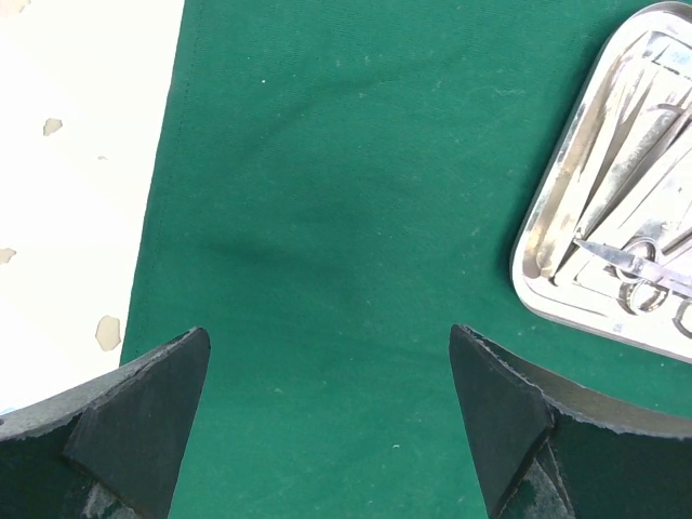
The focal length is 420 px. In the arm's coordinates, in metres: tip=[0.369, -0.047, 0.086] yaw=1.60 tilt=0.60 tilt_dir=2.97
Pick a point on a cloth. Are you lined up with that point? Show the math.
Cloth: pixel (357, 146)
Where the gripper would land, going straight down: (316, 276)
Error right in the image ≈ 0.021 m
Error up in the image ≈ 0.064 m
Image right, in the arm's axes = (cos(yaw), sin(yaw)) = (cos(1.60), sin(1.60)) = (-0.029, 1.000)
Image up, in the arm's axes = (-sin(yaw), cos(yaw)) = (-1.000, -0.029)
Move = error right × image right + error up × image up = 0.021 × (-0.029, 1.000) + 0.064 × (-1.000, -0.029) = (-0.065, 0.019) m
Target = tip + move = (0.369, -0.047) + (-0.065, 0.019) = (0.304, -0.028) m
Length of the move = √((-0.065)² + 0.019²) = 0.068 m
Lined up (within 0.02 m)? 0.068 ≥ 0.02, so no
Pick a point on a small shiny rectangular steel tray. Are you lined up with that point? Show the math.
Small shiny rectangular steel tray: pixel (616, 186)
Where the gripper would land, going straight down: (316, 276)
Error right in the image ≈ 0.163 m
Error up in the image ≈ 0.045 m
Image right, in the arm's axes = (cos(yaw), sin(yaw)) = (cos(1.60), sin(1.60)) = (-0.029, 1.000)
Image up, in the arm's axes = (-sin(yaw), cos(yaw)) = (-1.000, -0.029)
Move = error right × image right + error up × image up = 0.163 × (-0.029, 1.000) + 0.045 × (-1.000, -0.029) = (-0.050, 0.162) m
Target = tip + move = (0.369, -0.047) + (-0.050, 0.162) = (0.319, 0.115) m
Length of the move = √((-0.050)² + 0.162²) = 0.170 m
Lined up (within 0.02 m)? 0.170 ≥ 0.02, so no
